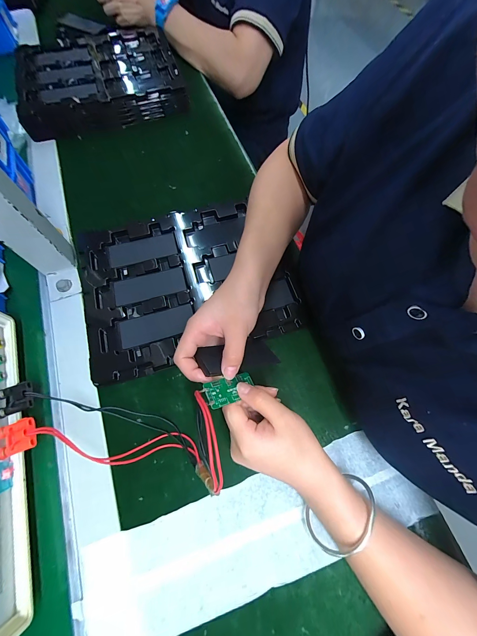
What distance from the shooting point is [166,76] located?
1.534 feet

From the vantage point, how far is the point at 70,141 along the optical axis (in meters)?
0.441

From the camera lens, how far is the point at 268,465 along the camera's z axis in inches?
8.69

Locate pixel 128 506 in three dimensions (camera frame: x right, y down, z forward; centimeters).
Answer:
(-11.0, 18.7, 26.0)

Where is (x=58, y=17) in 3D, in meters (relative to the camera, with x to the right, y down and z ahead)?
(-0.353, -0.588, 0.511)

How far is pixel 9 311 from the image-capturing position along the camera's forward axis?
0.334m

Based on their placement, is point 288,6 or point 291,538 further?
point 288,6

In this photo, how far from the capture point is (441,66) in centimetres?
17.5

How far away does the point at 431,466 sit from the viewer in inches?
7.73

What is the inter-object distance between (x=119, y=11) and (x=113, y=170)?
14.60 inches

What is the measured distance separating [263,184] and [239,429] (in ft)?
0.915

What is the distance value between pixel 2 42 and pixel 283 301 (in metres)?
0.749

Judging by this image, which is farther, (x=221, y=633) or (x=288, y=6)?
(x=288, y=6)

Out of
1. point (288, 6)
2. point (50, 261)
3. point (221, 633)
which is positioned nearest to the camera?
point (221, 633)

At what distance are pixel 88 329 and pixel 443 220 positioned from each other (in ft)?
1.162

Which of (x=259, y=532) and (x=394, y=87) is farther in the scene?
(x=259, y=532)

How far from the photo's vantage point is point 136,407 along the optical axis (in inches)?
11.47

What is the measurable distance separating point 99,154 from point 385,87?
42.6 cm

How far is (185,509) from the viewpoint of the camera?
0.853 ft

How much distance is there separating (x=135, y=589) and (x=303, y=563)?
15.5 cm

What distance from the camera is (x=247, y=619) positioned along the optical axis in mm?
230

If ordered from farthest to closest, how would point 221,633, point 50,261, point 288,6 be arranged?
point 288,6
point 50,261
point 221,633

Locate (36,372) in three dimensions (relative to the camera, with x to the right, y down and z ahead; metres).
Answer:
(-0.251, 0.067, 0.324)
